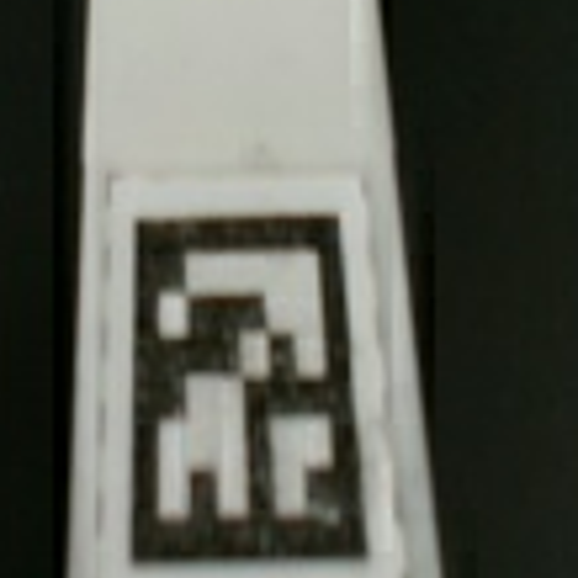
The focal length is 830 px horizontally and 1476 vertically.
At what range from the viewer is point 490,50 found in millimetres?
130

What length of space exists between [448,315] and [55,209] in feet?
0.19

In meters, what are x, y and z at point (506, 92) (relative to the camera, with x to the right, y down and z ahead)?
(0.032, -0.016, 0.128)

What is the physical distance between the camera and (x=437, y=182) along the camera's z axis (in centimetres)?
12.3

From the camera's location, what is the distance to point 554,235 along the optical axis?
0.394 ft

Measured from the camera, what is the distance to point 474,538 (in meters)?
0.11

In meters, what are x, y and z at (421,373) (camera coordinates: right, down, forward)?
(0.017, 0.006, 0.114)

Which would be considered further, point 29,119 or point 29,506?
point 29,119

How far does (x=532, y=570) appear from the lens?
0.345ft

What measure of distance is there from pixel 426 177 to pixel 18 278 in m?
0.06

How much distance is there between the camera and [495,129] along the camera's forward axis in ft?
0.41

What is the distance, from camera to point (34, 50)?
132 millimetres

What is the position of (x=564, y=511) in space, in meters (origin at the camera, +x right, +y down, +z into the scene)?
(0.033, 0.015, 0.108)

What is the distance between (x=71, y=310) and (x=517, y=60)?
0.07m

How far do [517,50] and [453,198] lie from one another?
19mm

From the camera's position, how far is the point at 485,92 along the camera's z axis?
12.8cm

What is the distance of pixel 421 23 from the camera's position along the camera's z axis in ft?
0.43
